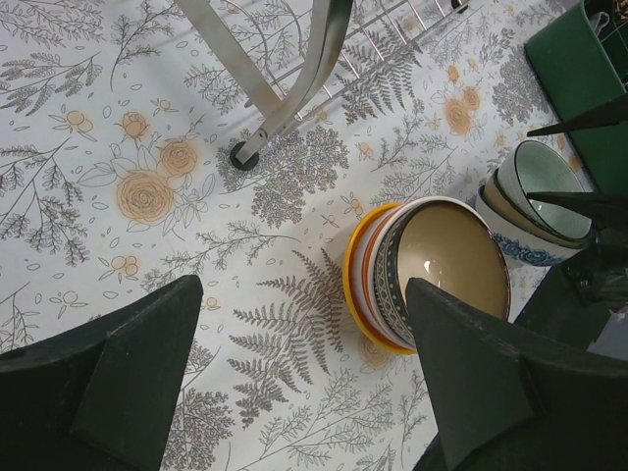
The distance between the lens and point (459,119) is 45.9 cm.
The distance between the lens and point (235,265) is 30.7 cm.
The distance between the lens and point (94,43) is 28.3 cm.
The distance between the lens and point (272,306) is 31.7 cm.
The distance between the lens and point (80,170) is 26.7 cm.
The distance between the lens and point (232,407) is 29.0 cm.
